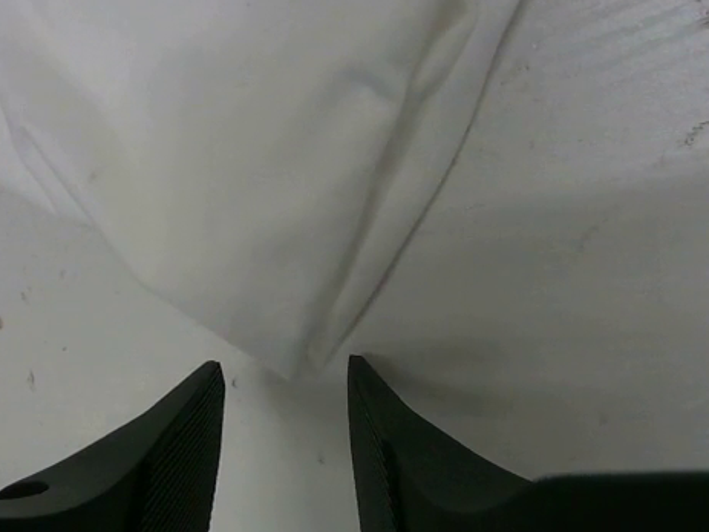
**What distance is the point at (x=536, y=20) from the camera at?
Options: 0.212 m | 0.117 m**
0.117 m

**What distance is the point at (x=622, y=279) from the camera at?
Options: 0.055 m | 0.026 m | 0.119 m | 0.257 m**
0.119 m

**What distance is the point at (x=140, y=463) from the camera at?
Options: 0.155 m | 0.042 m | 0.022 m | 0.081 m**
0.081 m

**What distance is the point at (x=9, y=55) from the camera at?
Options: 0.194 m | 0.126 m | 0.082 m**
0.194 m

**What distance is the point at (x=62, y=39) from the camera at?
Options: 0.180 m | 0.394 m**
0.180 m

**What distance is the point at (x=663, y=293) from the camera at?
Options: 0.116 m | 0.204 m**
0.116 m

